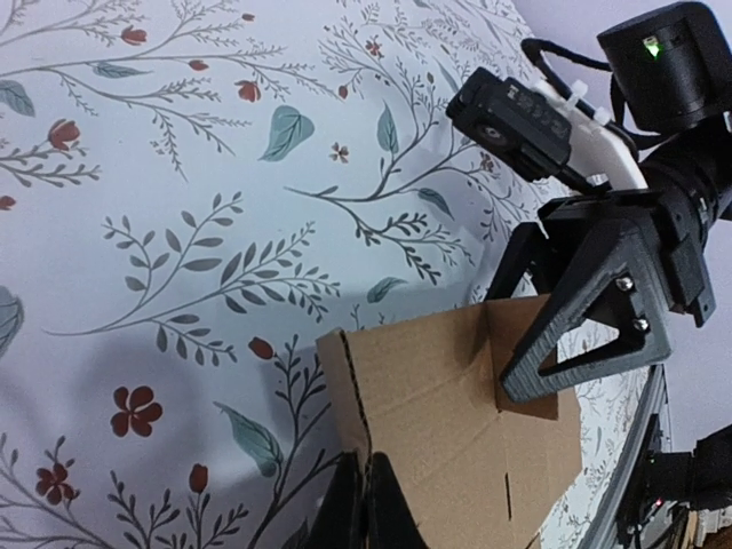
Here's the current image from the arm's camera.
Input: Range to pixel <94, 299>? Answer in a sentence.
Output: In camera coordinates, pixel <94, 299> has a depth of 10cm.
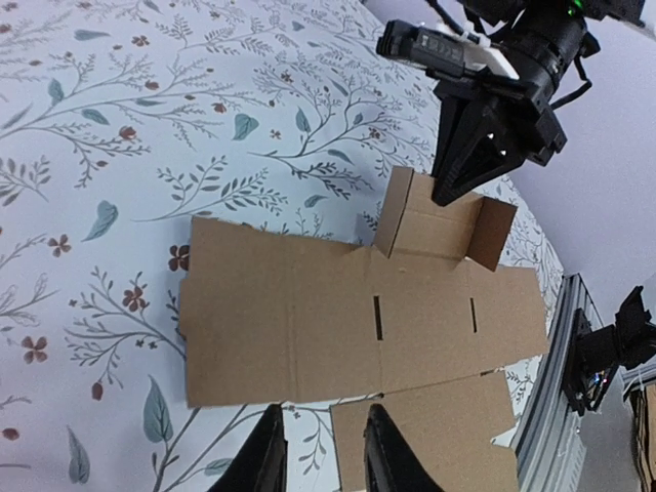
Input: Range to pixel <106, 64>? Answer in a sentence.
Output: In camera coordinates, pixel <106, 64> has a depth of 21cm.
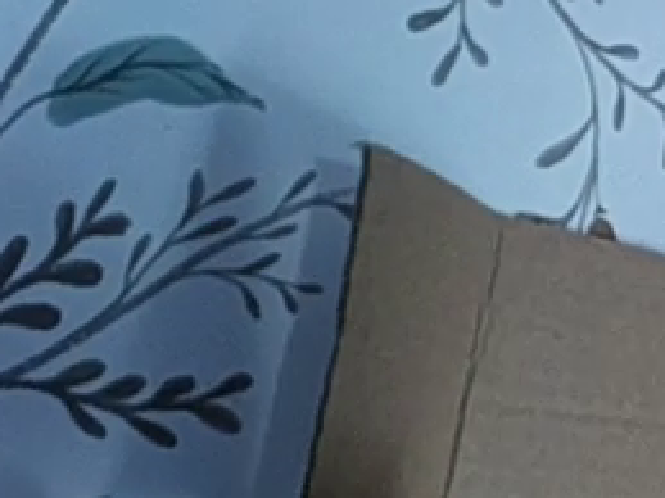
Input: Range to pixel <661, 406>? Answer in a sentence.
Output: In camera coordinates, pixel <661, 406> has a depth of 14cm.
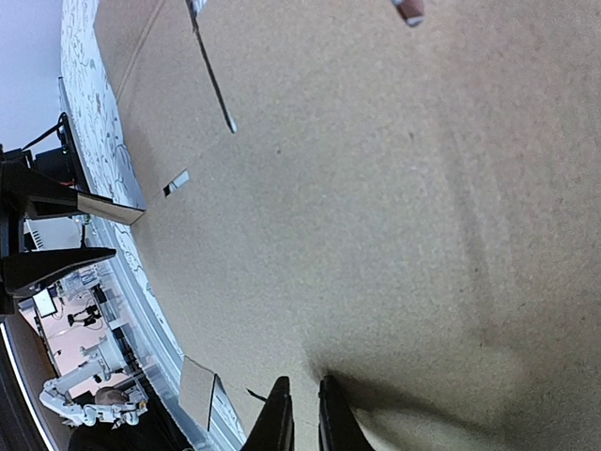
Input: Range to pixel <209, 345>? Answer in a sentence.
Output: In camera coordinates, pixel <209, 345> has a depth of 16cm.
